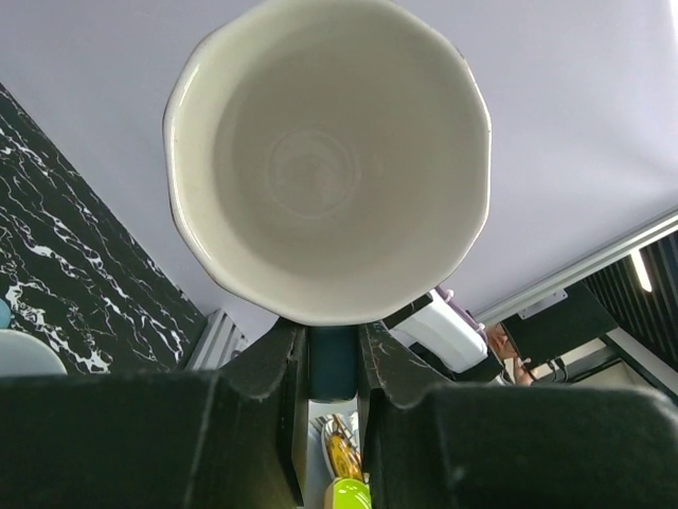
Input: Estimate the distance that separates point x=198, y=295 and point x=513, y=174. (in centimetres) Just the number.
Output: 62.4
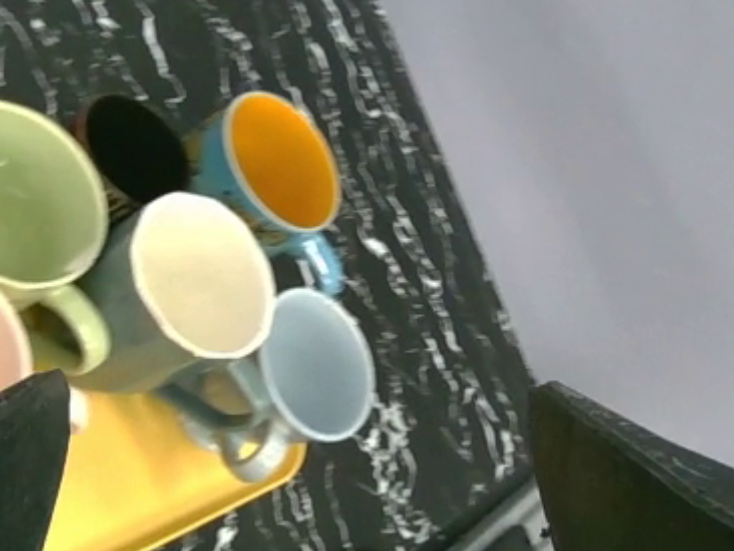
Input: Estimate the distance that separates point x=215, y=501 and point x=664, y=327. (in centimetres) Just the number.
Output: 53.1
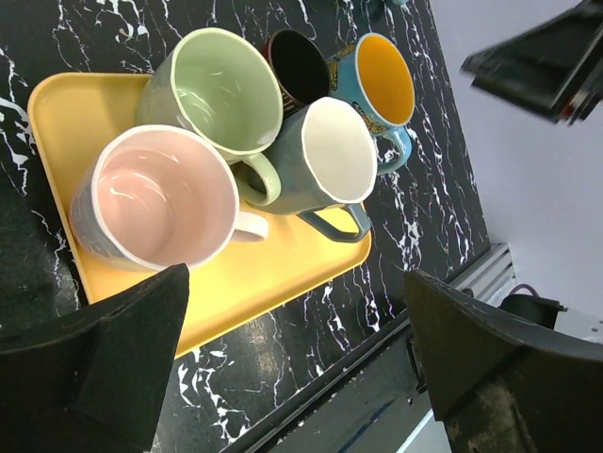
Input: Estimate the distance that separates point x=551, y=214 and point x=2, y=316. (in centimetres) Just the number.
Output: 80.6
